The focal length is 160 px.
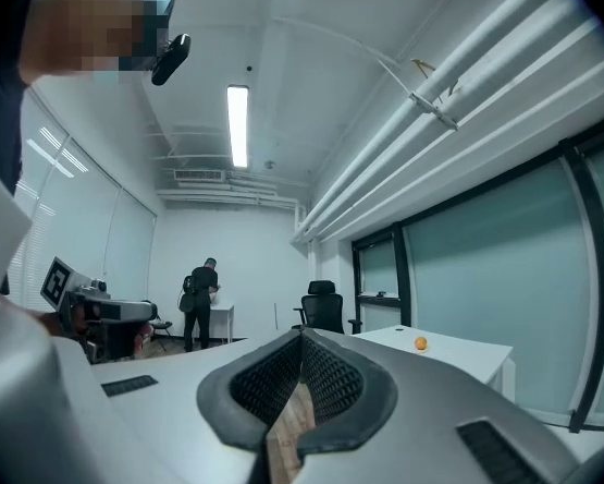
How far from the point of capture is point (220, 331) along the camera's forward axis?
2.649m

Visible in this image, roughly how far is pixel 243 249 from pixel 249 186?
1.241 metres

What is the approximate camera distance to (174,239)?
2812mm

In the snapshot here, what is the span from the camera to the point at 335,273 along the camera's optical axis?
101.13 inches

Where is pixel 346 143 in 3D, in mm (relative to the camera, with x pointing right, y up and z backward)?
(655, 1469, -2200)

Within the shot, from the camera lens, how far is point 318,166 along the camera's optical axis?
3.009 metres

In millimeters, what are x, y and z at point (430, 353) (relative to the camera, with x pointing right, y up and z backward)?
(685, -592, -632)

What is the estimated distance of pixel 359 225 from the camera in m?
2.038

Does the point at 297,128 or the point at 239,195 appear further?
the point at 239,195

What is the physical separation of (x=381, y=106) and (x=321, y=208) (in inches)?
54.82

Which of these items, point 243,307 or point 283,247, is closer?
point 243,307

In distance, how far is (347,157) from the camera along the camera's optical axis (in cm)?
218.9

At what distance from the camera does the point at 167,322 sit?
2.211 meters

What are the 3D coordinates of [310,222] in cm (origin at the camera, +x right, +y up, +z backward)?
(12.5, 27.6, -235.7)

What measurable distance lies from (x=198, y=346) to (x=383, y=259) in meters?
3.226

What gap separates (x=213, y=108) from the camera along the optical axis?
1.761 metres

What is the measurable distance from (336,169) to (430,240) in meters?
1.753

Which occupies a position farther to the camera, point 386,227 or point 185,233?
point 185,233

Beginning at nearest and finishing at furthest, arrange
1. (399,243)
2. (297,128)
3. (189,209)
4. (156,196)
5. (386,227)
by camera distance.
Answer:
(399,243)
(386,227)
(297,128)
(156,196)
(189,209)

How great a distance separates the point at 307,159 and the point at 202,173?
1864 millimetres

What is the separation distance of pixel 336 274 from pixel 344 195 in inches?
51.67

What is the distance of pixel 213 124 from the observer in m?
2.023

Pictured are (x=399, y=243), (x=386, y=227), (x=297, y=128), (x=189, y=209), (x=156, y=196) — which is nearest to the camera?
(x=399, y=243)
